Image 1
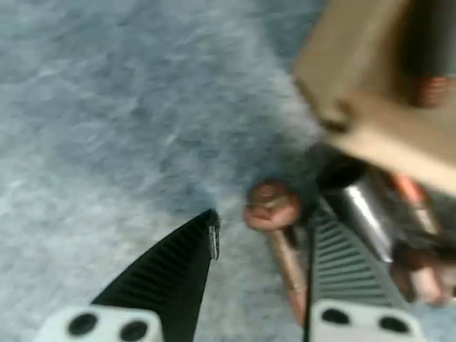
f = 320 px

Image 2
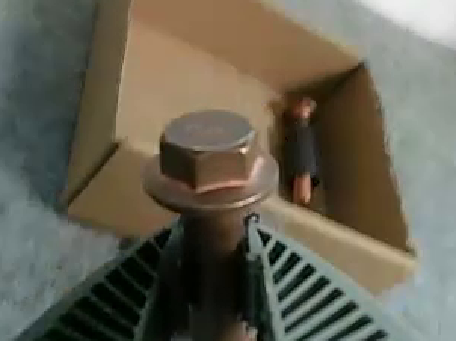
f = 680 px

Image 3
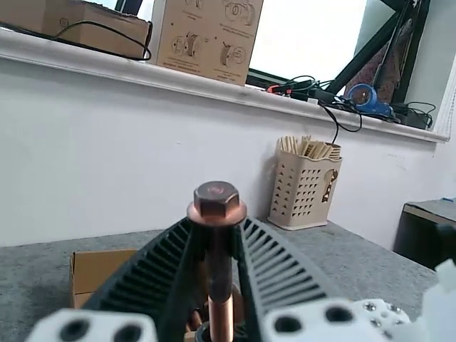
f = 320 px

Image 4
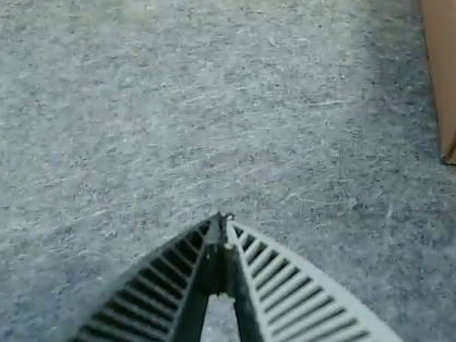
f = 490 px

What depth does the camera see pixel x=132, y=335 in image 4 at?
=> 3.5 inches.
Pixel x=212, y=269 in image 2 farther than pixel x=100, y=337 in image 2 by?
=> 0.8 inches.
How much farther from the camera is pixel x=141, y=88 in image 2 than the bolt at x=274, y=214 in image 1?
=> 9.5 inches.
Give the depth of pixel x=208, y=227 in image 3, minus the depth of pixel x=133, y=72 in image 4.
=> -6.4 inches.
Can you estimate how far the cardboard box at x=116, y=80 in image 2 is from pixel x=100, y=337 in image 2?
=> 7.1 inches.
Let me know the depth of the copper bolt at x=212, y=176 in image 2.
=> 4.5 inches.
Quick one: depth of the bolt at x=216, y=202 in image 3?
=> 4.5 inches.
